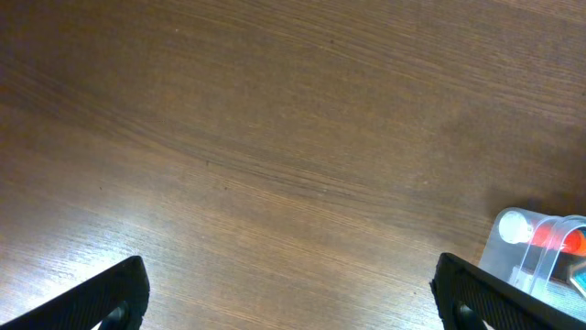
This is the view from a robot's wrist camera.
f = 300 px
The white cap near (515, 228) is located 321 millimetres from the end effector's fingertips.
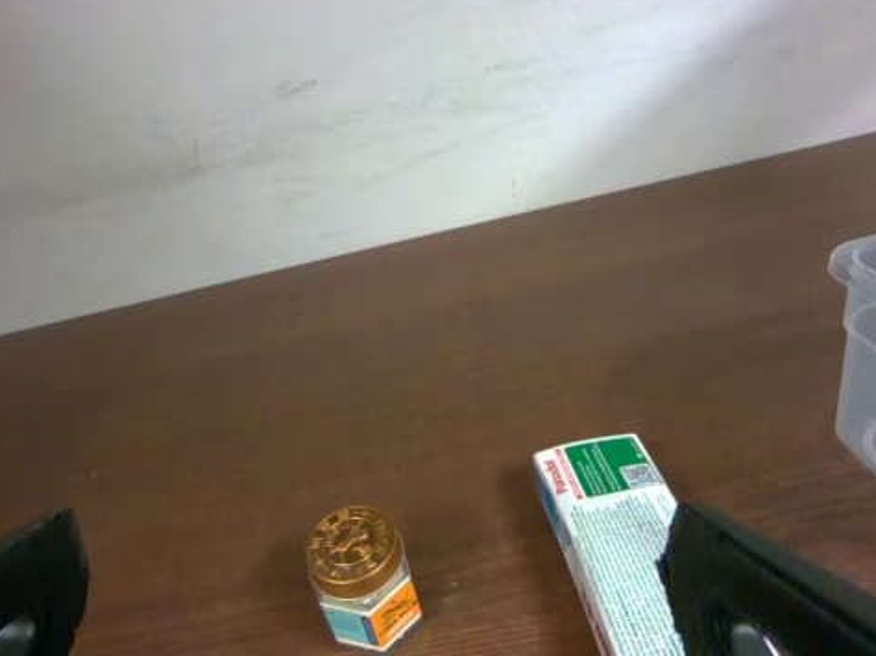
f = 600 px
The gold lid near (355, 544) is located 155 millimetres from the end effector's fingertips.
